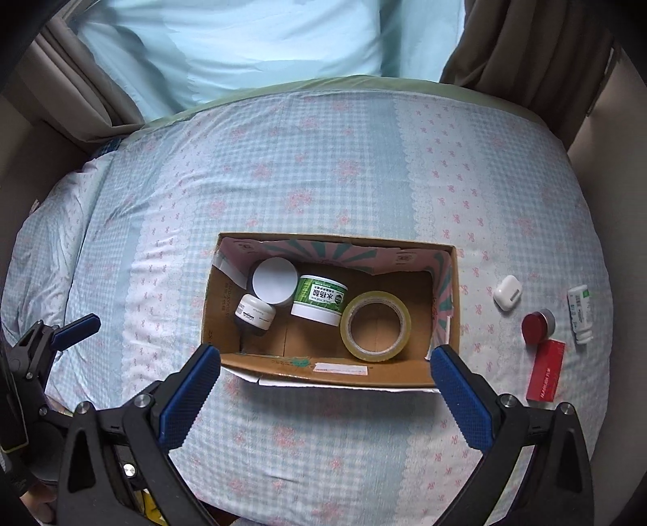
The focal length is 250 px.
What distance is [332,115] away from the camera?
470 mm

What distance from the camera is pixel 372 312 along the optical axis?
365 millimetres

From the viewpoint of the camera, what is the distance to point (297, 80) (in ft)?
2.417

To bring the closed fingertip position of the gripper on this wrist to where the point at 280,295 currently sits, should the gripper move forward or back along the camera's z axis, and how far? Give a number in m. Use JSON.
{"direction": "forward", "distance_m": 0.215}

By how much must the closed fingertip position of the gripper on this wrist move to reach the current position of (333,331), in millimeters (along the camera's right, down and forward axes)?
(13, 44, 234)

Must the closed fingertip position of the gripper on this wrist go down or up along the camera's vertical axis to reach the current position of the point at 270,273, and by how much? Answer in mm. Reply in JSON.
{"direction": "up", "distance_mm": 41}

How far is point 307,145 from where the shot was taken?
0.456 m

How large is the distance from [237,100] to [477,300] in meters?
0.741

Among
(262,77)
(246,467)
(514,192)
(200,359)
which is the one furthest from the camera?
(262,77)

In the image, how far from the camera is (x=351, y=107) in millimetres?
470

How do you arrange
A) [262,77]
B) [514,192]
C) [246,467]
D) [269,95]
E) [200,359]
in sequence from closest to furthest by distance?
[200,359], [246,467], [514,192], [269,95], [262,77]

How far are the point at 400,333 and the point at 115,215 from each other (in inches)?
31.15

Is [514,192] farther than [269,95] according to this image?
No

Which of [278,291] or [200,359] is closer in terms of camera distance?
[200,359]

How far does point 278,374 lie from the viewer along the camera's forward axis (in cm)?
26.6

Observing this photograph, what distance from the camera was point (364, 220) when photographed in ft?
1.302

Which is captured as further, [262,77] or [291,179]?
[262,77]

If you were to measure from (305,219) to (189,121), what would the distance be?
1.743 ft

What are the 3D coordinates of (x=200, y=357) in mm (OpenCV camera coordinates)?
(-55, 36, 96)

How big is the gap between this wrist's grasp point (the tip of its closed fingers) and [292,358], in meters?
0.221

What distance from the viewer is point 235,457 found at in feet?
1.066

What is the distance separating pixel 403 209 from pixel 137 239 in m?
0.596

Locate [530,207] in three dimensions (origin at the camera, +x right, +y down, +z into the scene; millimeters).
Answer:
(412, -138, 352)

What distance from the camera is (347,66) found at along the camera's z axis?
0.657 m

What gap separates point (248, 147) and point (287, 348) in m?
0.431

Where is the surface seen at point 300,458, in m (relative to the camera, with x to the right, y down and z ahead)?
(-0.037, 0.288, 0.316)

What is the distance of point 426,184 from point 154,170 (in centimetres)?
68.1
